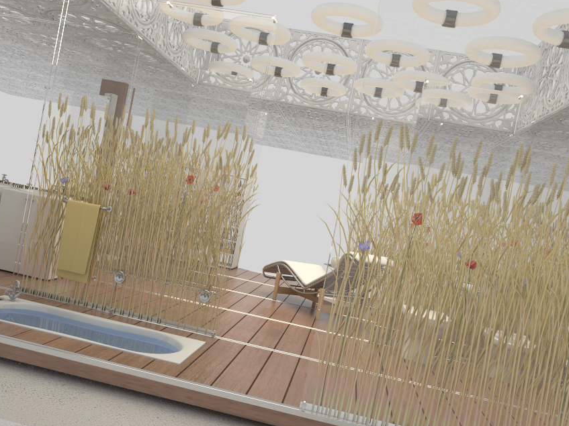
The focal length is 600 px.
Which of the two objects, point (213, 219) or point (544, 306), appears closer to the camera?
point (544, 306)

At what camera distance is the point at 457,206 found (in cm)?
332

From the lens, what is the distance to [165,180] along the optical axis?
15.7 feet

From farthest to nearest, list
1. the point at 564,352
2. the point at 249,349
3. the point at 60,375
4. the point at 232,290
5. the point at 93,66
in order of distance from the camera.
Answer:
the point at 232,290 > the point at 93,66 > the point at 249,349 > the point at 60,375 > the point at 564,352

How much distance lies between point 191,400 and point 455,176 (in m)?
1.99

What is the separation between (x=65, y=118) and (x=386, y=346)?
3.24 metres

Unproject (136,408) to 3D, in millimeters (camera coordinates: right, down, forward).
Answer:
(-850, 1124, 3391)

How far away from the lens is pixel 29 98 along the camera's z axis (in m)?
6.25

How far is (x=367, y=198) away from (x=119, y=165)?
7.76 feet

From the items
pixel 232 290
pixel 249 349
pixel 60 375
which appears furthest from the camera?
pixel 232 290

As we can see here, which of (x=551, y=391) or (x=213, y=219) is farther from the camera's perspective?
(x=213, y=219)

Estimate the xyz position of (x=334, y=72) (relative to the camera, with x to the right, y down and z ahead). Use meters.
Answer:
(0.65, -1.87, 7.92)

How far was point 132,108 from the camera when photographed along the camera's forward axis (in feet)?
15.9

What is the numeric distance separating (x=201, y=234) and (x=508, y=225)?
2.40 metres

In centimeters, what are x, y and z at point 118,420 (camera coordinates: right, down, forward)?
(-89, 112, 316)

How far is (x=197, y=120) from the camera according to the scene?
15.7 feet

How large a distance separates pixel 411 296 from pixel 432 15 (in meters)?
1.57

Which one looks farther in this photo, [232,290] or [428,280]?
[232,290]

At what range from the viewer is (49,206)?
4.91m

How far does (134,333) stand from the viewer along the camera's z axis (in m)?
4.53

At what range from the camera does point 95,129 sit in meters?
4.87

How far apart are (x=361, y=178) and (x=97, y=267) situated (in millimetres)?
2363

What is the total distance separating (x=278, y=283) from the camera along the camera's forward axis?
723 centimetres
